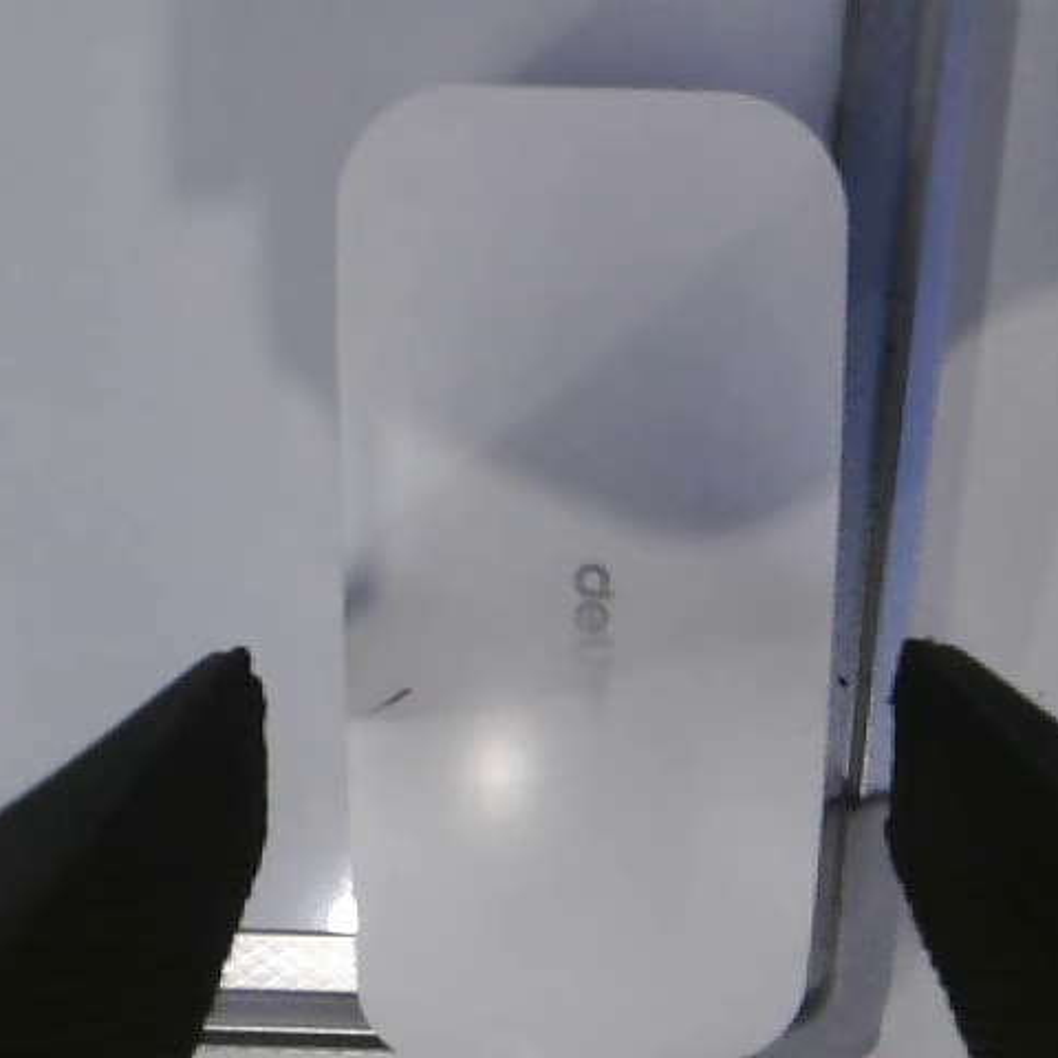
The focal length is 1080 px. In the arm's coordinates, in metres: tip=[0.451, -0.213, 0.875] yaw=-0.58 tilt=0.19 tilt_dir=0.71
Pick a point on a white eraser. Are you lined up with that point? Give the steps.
White eraser: pixel (594, 441)
Going straight down, the gripper lands at: (564, 655)
Gap right in the image ≈ 0.004 m
Gap up in the image ≈ 0.027 m
Image right, in the arm's axes = (cos(yaw), sin(yaw)) = (cos(-0.58), sin(-0.58)) = (0.836, -0.548)
Image up, in the arm's axes = (-sin(yaw), cos(yaw)) = (0.548, 0.836)
Move = gap right * image right + gap up * image up = 0.004 * (0.836, -0.548) + 0.027 * (0.548, 0.836) = (0.018, 0.020) m
New position = tip + move = (0.451, -0.213) + (0.018, 0.020) = (0.469, -0.193) m
Length of the move = sqrt(0.018^2 + 0.020^2) = 0.027 m
Lined up (within 0.02 m)? 0.027 >= 0.02, so no
